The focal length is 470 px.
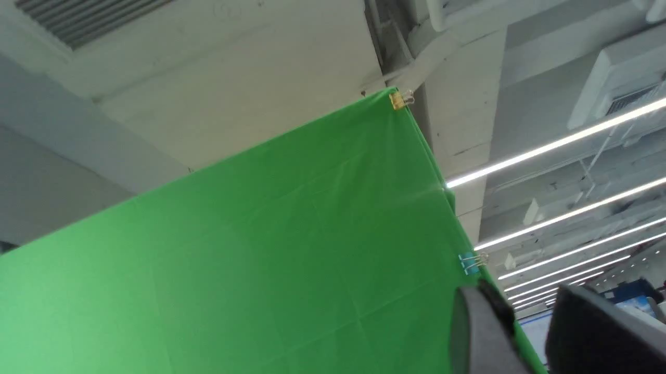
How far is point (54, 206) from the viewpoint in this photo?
1564 mm

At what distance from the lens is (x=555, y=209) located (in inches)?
125.41

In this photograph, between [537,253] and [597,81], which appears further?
[537,253]

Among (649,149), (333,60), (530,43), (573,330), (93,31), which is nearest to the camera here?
(573,330)

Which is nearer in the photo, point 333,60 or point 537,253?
point 333,60

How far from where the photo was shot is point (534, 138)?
2.544m

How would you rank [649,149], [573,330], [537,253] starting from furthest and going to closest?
[537,253] → [649,149] → [573,330]

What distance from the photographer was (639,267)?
3734mm

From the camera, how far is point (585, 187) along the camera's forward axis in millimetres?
3027

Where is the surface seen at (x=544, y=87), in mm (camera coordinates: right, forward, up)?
(902, 2123, 487)

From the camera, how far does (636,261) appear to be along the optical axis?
3773mm

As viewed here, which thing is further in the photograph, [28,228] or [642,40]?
[642,40]

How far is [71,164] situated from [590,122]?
2274 mm

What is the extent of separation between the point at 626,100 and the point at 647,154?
0.976 meters

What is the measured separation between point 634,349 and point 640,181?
133.29 inches

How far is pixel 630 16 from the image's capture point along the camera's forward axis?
1.786m

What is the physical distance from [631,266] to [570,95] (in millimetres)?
2252

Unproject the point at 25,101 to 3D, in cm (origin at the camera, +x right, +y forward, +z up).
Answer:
(-88.0, 131.1, 26.3)

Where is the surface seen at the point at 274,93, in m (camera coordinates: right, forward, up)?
(-0.197, 1.366, 0.296)

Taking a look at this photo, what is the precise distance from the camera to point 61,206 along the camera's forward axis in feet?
5.225

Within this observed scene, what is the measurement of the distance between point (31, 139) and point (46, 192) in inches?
6.92

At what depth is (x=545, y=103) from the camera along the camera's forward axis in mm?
2244

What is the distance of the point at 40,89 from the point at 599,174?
305.7cm
